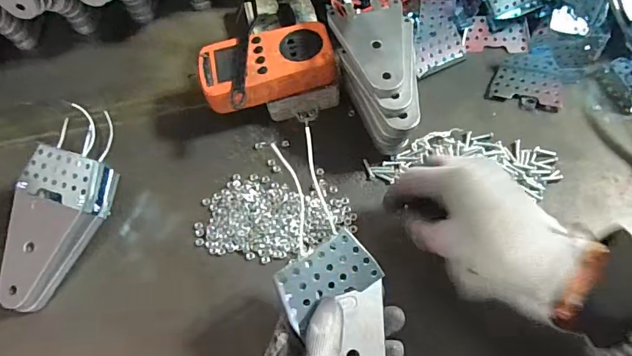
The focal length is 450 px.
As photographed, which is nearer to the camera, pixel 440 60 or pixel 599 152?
pixel 599 152

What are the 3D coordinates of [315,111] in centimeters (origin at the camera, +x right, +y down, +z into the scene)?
(0.0, -7.0, 46.4)

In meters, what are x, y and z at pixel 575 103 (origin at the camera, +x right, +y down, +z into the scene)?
(0.273, -0.079, 0.452)

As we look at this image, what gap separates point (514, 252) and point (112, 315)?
32.8cm

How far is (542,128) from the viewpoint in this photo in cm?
43.4

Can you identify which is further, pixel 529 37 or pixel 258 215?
pixel 529 37

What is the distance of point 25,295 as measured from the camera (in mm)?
387

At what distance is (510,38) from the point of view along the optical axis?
19.37 inches

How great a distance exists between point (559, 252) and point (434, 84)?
252 mm

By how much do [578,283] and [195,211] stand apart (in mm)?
324

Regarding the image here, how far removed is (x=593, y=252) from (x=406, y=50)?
224 mm

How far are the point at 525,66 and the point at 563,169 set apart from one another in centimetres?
13.0

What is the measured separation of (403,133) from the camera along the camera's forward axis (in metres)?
0.382

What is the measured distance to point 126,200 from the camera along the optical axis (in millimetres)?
444

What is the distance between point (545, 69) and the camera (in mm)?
463

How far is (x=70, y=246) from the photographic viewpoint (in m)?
0.399

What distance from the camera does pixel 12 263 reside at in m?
0.395

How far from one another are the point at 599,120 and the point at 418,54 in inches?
7.73

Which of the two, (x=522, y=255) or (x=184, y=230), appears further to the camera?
(x=184, y=230)

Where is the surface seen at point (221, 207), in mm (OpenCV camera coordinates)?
(-88, 27, 425)

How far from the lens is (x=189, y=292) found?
1.288 ft

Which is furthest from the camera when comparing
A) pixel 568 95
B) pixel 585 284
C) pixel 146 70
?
pixel 146 70

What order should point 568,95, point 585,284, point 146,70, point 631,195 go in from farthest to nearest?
point 146,70 → point 568,95 → point 631,195 → point 585,284
